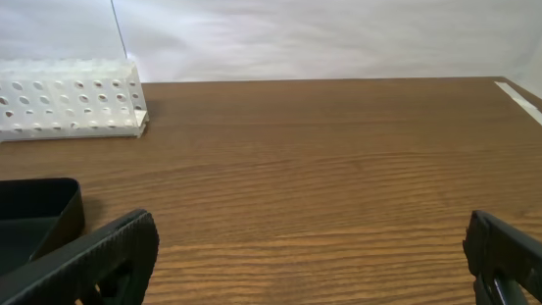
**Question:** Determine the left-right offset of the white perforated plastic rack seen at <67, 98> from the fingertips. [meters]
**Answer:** That's 0.327 m to the left.

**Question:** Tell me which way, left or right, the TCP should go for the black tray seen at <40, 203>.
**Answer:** It's left for the black tray seen at <40, 203>.

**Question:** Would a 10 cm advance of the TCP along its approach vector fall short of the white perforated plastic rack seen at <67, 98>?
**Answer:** yes

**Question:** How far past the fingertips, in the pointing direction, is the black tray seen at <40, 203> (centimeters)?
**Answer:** Approximately 12.9 cm.

